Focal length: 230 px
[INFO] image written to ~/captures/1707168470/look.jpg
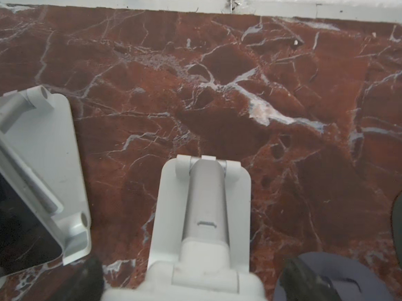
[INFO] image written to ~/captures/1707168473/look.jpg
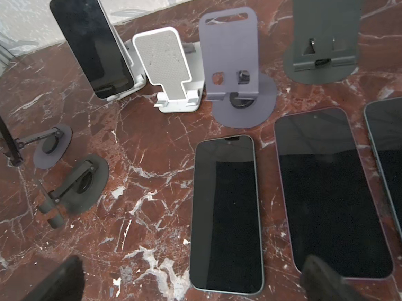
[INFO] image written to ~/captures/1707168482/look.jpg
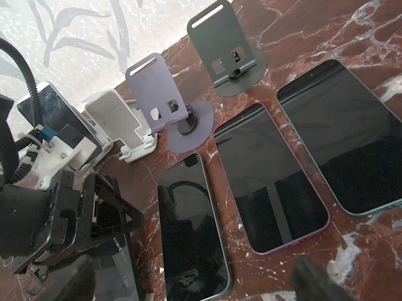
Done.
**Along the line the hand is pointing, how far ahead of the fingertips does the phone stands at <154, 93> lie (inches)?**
It's 8.7 in.

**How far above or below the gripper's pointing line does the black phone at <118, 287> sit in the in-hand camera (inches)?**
6.7 in down.

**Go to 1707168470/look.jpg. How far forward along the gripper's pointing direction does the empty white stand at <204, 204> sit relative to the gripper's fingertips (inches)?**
Roughly 1.3 in.

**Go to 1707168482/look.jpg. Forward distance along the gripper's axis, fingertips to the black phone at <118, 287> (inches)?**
I'd say 3.9 in.

